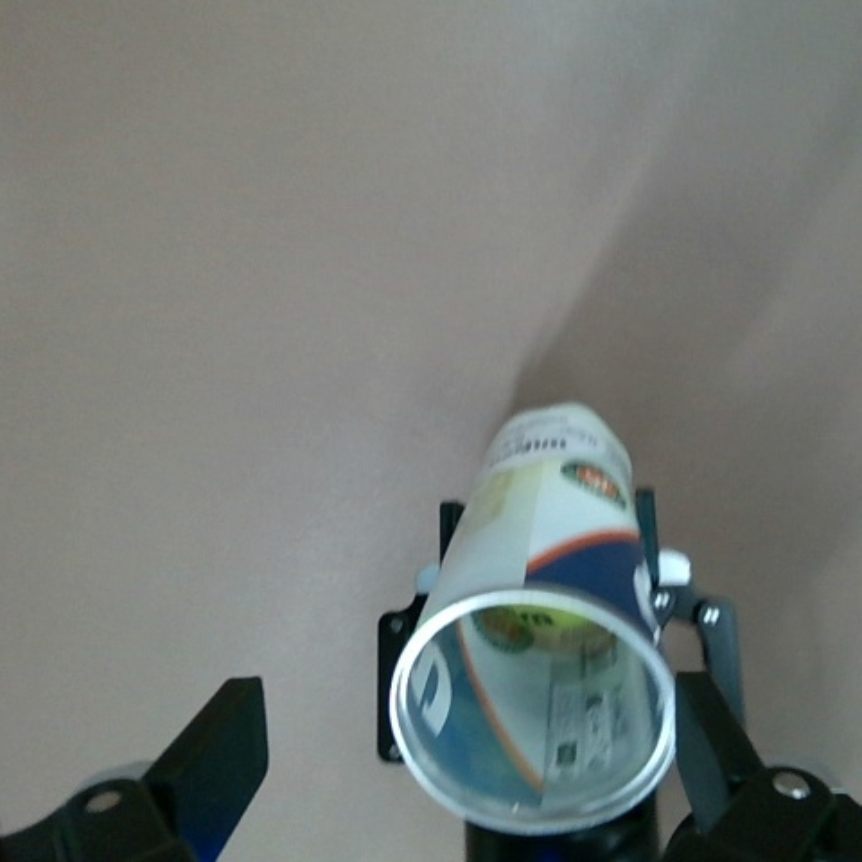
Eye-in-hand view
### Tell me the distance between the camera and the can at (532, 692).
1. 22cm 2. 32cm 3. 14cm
1

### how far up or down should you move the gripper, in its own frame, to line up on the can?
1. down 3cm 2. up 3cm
1

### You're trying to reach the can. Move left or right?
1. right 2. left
1

